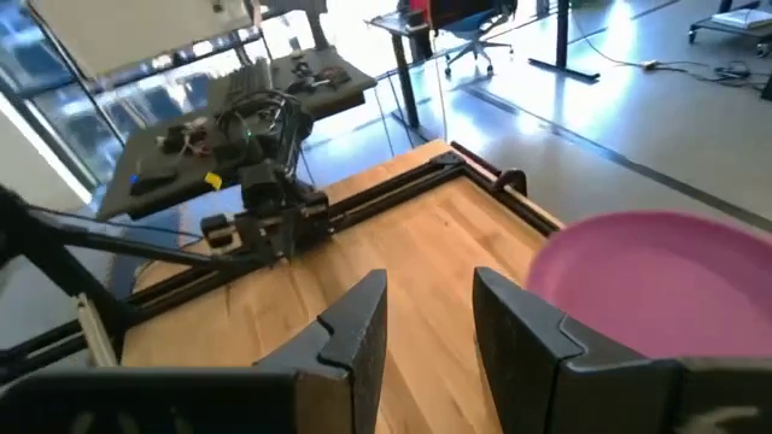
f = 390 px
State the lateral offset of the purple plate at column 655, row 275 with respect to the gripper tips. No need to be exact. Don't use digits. twenty-one centimetres right
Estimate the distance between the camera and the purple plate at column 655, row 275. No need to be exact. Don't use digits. thirty-two centimetres
